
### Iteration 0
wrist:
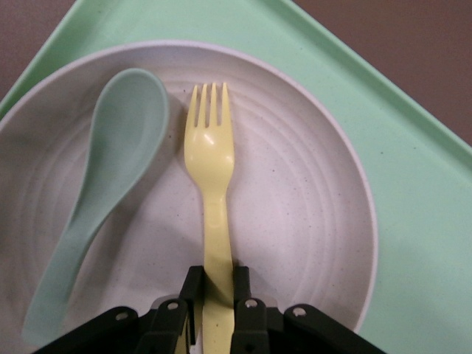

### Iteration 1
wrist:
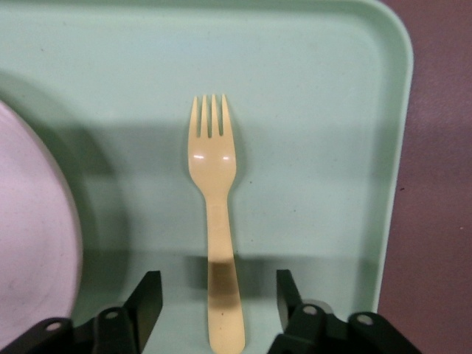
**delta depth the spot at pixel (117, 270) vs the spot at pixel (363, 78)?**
2.6 cm

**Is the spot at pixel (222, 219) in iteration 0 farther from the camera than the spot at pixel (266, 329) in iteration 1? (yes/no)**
no

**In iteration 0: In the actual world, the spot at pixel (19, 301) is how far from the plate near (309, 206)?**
15.7 cm

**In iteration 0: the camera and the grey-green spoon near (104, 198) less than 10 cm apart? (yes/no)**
no

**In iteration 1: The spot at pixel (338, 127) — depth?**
15.4 cm

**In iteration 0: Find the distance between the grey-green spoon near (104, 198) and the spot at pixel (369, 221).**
13.6 cm

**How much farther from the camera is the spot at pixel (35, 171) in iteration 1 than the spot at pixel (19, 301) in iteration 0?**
2.2 cm

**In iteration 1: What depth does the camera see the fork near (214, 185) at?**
15.3 cm

